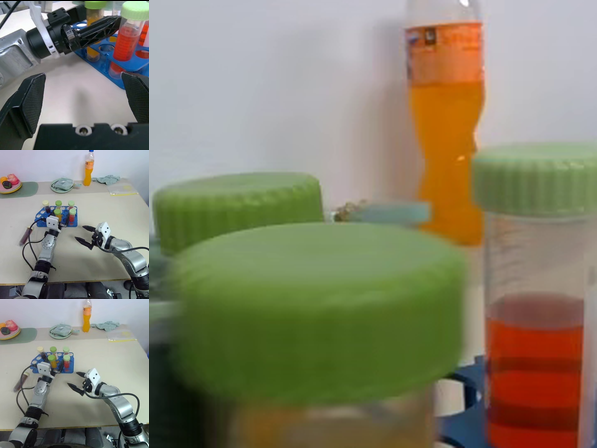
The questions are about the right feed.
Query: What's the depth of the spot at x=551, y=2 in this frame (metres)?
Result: Depth: 0.613 metres.
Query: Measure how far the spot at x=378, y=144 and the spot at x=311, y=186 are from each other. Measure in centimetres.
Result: They're about 45.6 centimetres apart.
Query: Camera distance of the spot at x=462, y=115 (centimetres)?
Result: 51.5 centimetres, roughly.
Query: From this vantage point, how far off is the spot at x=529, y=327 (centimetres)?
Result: Maybe 15.3 centimetres.
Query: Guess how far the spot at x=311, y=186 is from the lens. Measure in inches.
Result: About 5.0 inches.
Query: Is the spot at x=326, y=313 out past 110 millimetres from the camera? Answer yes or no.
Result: no
